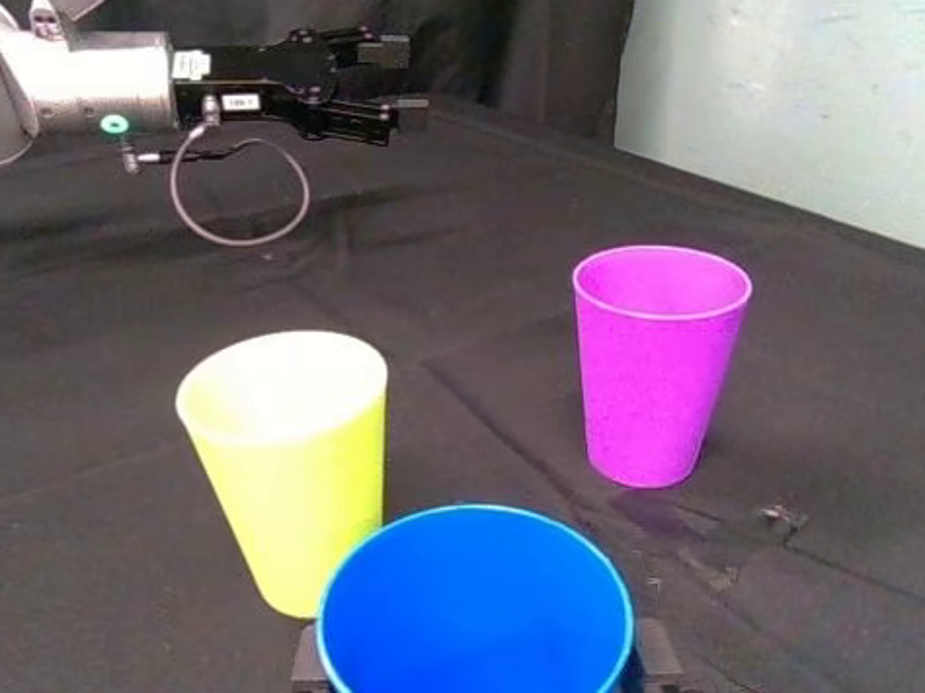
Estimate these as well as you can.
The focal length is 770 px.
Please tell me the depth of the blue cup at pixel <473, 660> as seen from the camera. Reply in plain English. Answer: Along the camera's viewing axis, the blue cup at pixel <473, 660> is 18.9cm out.
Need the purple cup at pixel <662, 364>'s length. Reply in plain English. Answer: Taking its longest dimension, the purple cup at pixel <662, 364> measures about 9.5cm.
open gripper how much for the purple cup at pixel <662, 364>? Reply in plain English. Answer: The purple cup at pixel <662, 364> measures 5.3cm across.
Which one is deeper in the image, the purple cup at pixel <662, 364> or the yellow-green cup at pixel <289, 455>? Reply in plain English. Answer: Depth comparison of the yellow-green cup at pixel <289, 455> and the purple cup at pixel <662, 364>: the farther is the purple cup.
